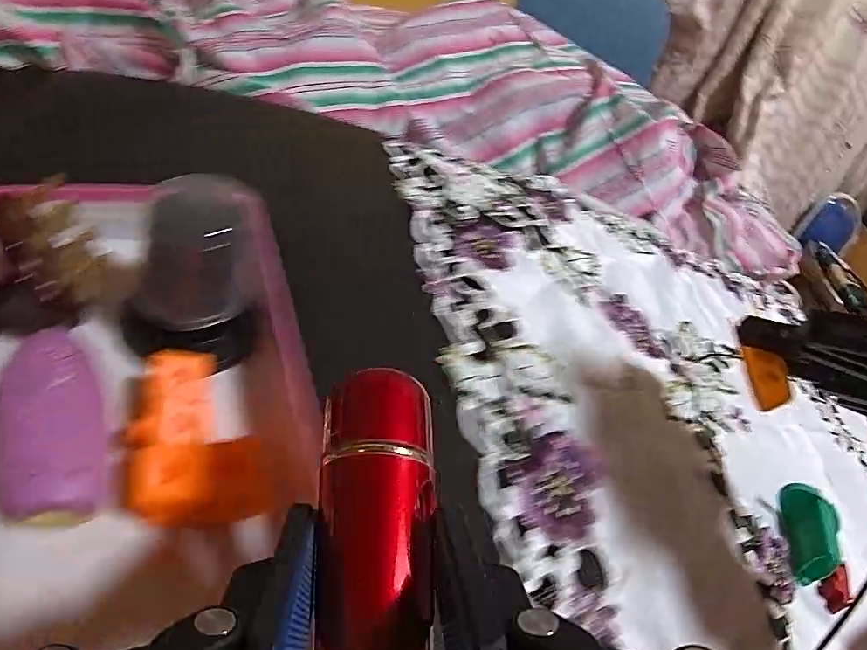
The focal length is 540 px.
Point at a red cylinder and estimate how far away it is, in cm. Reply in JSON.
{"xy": [374, 608], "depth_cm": 9.8}
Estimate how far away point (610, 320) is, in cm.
37.0
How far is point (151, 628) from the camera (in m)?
0.141
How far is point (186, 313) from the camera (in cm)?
19.4
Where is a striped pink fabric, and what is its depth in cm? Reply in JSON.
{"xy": [465, 76], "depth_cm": 66.0}
